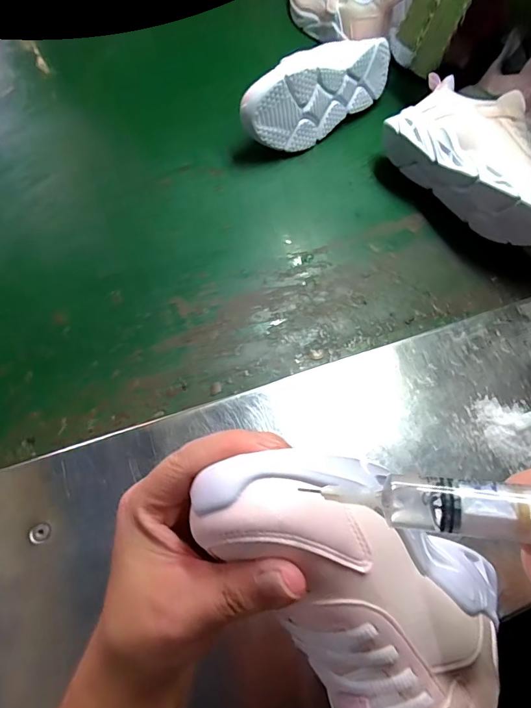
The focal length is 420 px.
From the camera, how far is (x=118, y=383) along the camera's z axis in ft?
1.31

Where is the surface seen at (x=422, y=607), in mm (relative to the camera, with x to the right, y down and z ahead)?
(72, 116, 191)

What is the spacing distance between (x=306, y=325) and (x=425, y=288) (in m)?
0.15

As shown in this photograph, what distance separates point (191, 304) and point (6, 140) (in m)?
0.34

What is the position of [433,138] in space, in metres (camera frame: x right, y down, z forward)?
(0.186, -0.238, 0.460)

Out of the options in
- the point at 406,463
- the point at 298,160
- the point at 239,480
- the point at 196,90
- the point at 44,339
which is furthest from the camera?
the point at 196,90

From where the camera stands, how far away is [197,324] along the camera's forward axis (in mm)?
433

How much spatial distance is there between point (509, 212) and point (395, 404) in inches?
9.54

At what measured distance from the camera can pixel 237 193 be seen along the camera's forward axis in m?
0.51

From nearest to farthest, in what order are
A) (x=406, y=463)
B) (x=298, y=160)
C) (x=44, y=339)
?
(x=406, y=463) → (x=44, y=339) → (x=298, y=160)

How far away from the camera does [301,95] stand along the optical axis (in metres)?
0.49

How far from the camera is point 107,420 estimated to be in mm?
385

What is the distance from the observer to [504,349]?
1.335ft

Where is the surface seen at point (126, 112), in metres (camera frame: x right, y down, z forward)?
(-0.193, -0.336, 0.579)

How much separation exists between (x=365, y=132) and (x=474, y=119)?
149mm

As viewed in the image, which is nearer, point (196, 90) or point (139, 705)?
point (139, 705)

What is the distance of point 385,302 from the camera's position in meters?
0.46

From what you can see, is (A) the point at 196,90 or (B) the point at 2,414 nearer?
(B) the point at 2,414

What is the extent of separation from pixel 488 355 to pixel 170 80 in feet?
1.81

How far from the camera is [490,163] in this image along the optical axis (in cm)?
42.9

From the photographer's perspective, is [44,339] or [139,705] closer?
[139,705]

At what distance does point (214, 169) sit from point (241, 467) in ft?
1.51

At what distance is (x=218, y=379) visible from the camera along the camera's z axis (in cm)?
41.0
